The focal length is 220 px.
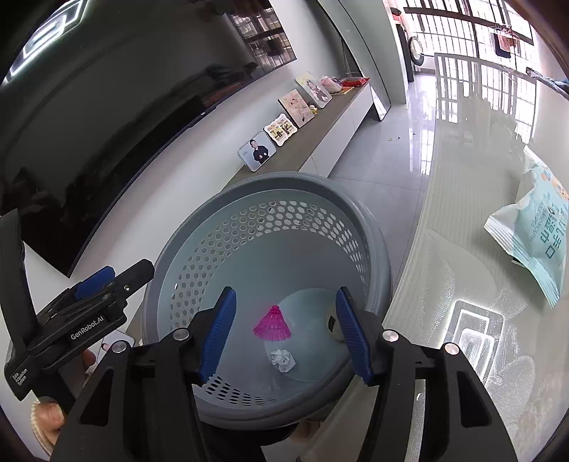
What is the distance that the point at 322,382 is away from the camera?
11.1 centimetres

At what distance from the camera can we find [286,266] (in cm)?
36.3

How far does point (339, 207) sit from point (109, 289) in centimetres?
20.6

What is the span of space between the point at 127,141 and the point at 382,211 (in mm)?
1138

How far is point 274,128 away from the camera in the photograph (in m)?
0.947

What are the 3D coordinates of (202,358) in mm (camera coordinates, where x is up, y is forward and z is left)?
(-42, 67, 30)

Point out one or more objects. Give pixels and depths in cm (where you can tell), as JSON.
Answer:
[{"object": "pale blue snack wrapper", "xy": [533, 234]}, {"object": "glass table", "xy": [462, 248]}, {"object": "crumpled paper ball", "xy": [283, 359], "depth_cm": 35.3}, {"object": "pink shuttlecock", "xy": [273, 320], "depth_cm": 40.6}]

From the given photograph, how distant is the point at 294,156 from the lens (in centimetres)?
89.5

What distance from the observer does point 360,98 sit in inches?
46.56

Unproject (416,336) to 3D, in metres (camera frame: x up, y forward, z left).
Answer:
(-0.049, 0.091, -0.068)

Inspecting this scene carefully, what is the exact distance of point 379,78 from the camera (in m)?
1.469

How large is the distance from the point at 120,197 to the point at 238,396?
0.646m

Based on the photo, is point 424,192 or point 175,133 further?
point 424,192

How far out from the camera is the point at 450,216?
0.119 meters

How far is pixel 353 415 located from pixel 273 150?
1016mm

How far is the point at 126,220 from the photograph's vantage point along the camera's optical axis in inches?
24.57

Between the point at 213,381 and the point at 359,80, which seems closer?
the point at 213,381

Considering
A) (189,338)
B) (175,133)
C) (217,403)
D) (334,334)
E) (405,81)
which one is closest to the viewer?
(189,338)
